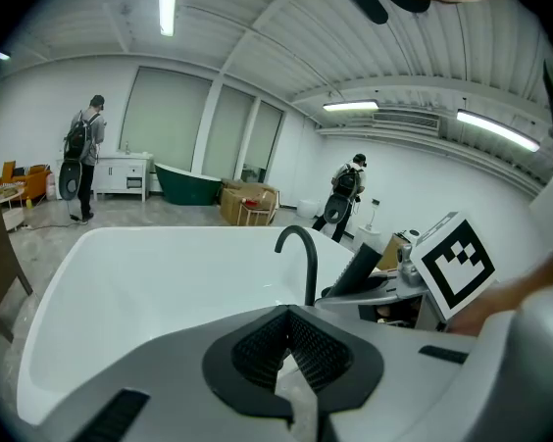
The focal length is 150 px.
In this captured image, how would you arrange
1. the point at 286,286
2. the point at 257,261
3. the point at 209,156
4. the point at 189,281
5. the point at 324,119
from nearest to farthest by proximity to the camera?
the point at 189,281 < the point at 257,261 < the point at 286,286 < the point at 209,156 < the point at 324,119

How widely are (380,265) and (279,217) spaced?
7.786 ft

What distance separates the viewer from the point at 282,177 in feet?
13.894

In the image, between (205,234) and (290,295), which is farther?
(290,295)

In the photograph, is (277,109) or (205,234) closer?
(205,234)

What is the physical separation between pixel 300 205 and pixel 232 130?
101.32 inches

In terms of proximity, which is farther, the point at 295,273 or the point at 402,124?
the point at 402,124

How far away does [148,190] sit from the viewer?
2507 mm

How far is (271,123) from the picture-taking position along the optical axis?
3.540 meters

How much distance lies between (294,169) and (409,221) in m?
3.279

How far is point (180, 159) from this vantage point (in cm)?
286.1

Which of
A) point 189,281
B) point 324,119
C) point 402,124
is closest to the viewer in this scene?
point 189,281

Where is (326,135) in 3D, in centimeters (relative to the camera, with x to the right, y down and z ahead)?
(151.7, -270.6, 424.3)

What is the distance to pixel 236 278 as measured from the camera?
939 mm

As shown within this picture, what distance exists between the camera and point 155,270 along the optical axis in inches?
24.79

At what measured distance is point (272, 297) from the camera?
1064mm

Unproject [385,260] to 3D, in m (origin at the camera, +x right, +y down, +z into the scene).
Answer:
(1.911, 0.665, 2.182)

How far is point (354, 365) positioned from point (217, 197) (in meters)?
3.447

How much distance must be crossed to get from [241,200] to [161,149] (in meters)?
2.251

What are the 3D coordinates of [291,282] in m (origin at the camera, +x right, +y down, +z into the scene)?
(0.129, 0.534, 1.217)

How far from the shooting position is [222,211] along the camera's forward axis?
2.646 metres

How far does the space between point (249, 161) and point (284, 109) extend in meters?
1.655

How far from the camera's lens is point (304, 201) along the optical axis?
13.486 feet
